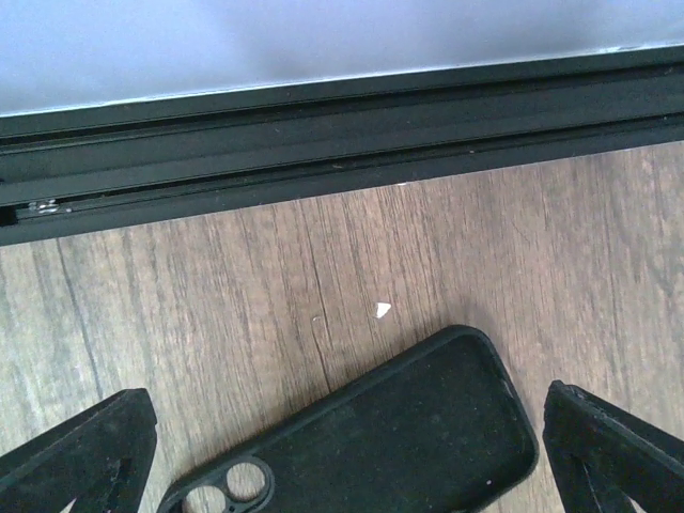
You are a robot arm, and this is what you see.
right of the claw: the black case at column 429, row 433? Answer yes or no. Yes.
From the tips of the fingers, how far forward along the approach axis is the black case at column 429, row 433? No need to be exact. 6 cm.
